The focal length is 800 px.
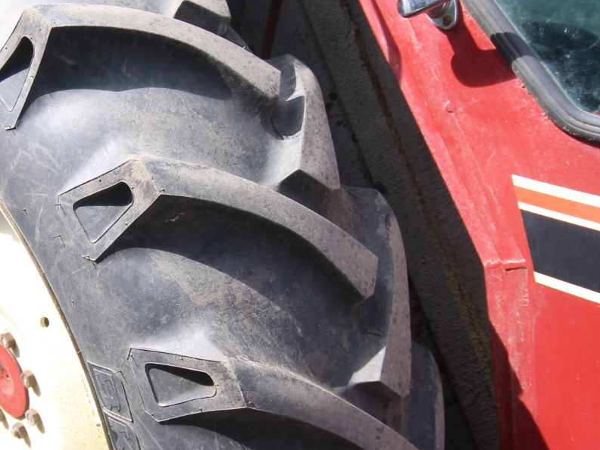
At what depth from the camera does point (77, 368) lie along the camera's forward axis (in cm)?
131

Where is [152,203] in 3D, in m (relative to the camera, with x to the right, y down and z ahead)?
(-0.16, -0.02, 0.88)

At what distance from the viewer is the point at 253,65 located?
99 cm

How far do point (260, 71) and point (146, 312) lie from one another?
32cm

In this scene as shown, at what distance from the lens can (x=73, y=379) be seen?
4.34 ft

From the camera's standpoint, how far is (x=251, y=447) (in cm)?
91

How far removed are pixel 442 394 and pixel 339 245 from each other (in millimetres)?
333

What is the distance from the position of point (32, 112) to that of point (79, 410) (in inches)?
22.9

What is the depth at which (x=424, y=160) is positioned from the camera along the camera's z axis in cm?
124

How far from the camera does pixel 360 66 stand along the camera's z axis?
129 cm

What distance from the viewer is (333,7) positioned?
130cm

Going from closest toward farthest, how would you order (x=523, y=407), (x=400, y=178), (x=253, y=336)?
(x=253, y=336) < (x=523, y=407) < (x=400, y=178)

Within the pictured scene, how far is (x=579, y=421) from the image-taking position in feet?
3.35

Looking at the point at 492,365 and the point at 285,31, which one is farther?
the point at 285,31

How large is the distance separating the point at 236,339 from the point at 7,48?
475 mm

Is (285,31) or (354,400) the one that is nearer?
(354,400)

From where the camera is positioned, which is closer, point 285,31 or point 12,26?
point 12,26

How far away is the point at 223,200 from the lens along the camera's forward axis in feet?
2.91

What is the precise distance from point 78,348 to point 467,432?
639 mm

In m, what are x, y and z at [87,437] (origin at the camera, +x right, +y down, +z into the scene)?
(-0.37, 0.37, 1.34)

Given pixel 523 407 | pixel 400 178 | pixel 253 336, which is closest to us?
pixel 253 336

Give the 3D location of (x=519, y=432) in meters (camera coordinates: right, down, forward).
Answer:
(0.28, 0.27, 1.08)

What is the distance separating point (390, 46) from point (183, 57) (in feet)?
0.93
